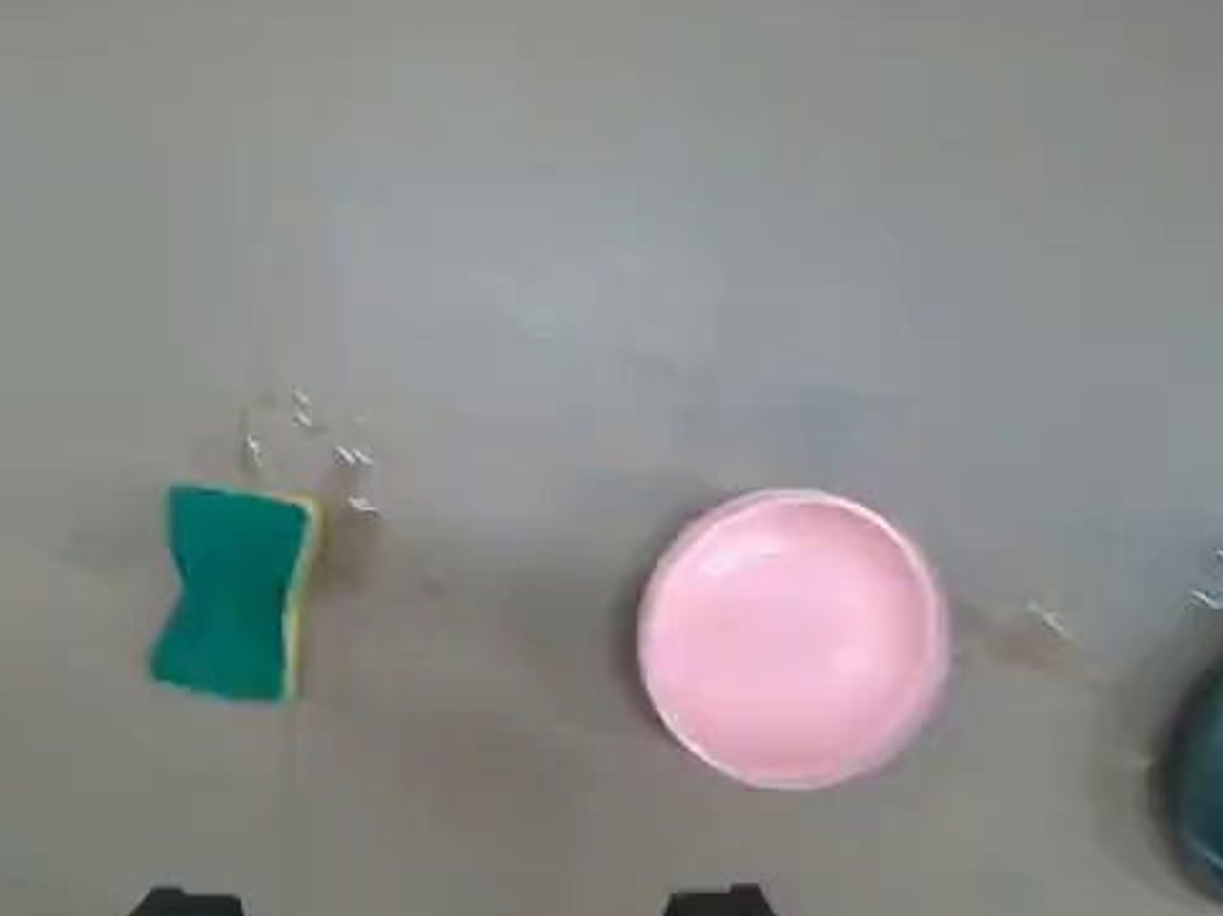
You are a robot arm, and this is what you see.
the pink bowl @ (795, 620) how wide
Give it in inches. About 5.5 inches.
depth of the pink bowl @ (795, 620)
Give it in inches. I'd say 19.2 inches.
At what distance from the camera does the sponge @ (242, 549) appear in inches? The sponge @ (242, 549) sits about 18.4 inches away.
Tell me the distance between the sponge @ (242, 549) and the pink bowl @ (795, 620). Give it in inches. Just about 10.7 inches.
